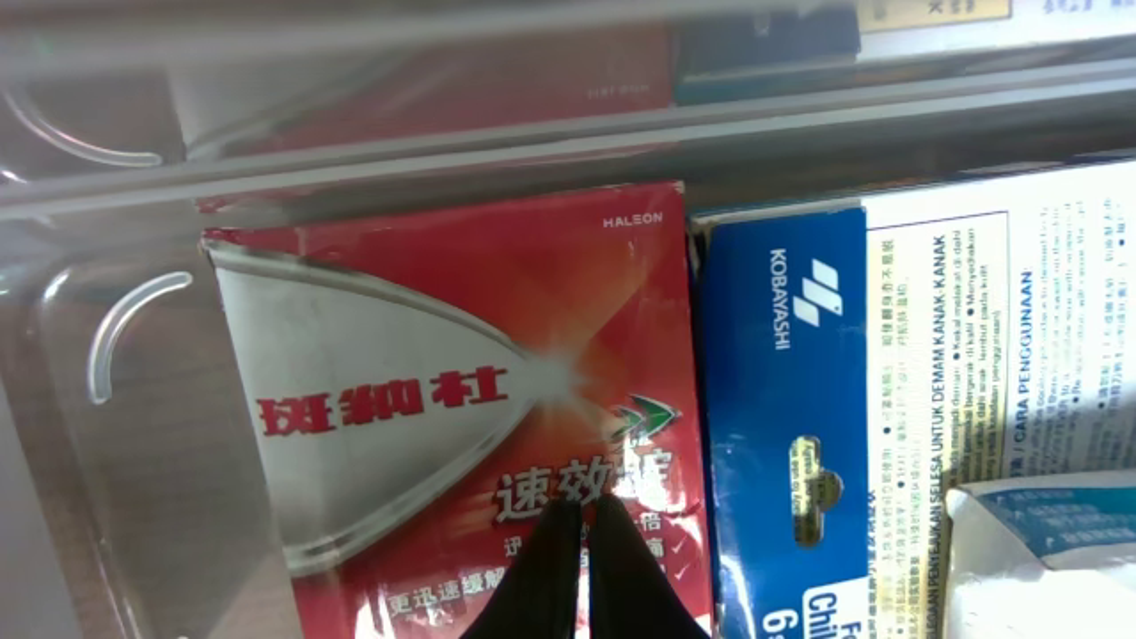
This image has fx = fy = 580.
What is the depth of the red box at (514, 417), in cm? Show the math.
Physical size ≈ 6.3 cm
Opposite edges: (259, 437), (696, 403)
Size in pixels = √((696 − 259)² + (437 − 403)²) = 438 px
Depth = focal length × physical size / size in pixels = 580 × 6.3 / 438 = 8.3 cm
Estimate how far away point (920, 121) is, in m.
0.123
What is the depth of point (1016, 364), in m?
0.100
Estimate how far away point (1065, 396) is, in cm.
10.3
